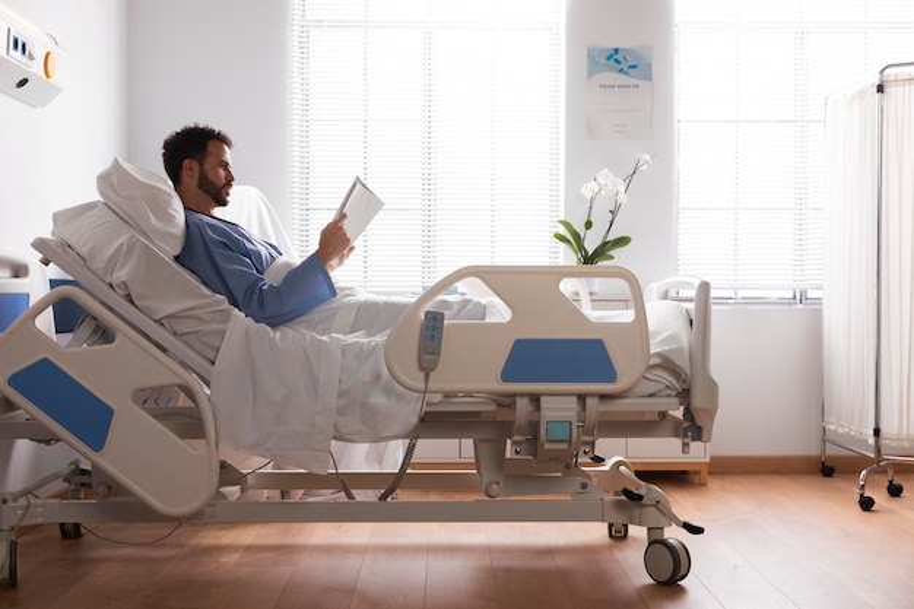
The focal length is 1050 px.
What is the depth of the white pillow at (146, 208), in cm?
265.0
